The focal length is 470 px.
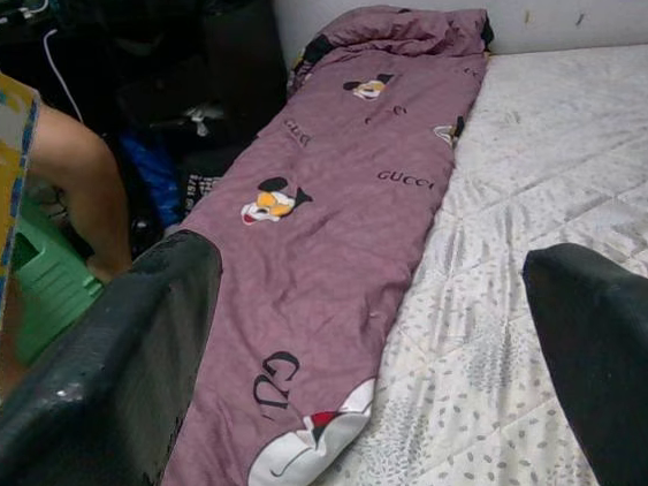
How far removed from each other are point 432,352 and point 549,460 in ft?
0.488

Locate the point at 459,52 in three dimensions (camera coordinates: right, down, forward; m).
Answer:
(0.329, -0.460, 1.105)

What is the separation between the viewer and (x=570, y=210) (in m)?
0.648

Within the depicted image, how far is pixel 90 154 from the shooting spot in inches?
34.73

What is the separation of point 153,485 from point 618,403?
7.3cm

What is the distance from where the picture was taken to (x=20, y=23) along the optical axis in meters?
1.177

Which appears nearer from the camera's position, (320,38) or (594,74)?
(594,74)

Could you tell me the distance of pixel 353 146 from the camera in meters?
0.865

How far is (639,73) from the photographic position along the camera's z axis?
3.123 ft

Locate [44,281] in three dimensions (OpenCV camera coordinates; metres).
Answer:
(-0.636, 0.088, 1.071)

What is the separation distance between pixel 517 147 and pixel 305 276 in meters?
0.470

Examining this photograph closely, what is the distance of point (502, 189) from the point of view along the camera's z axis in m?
0.719

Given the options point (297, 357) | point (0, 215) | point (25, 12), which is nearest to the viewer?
point (0, 215)

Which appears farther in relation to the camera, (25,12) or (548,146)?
(25,12)

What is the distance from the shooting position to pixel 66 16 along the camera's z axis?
1071 mm

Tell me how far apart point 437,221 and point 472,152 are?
8.51 inches

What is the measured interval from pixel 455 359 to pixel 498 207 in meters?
0.289

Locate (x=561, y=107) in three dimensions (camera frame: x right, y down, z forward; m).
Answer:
(0.468, -0.267, 0.897)

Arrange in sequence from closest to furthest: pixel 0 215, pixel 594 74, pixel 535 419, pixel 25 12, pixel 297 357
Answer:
pixel 0 215
pixel 535 419
pixel 297 357
pixel 594 74
pixel 25 12

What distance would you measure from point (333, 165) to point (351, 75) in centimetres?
43.4

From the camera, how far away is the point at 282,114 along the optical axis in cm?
105.5

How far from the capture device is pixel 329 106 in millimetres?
1036

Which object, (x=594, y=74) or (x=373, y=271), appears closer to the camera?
(x=373, y=271)
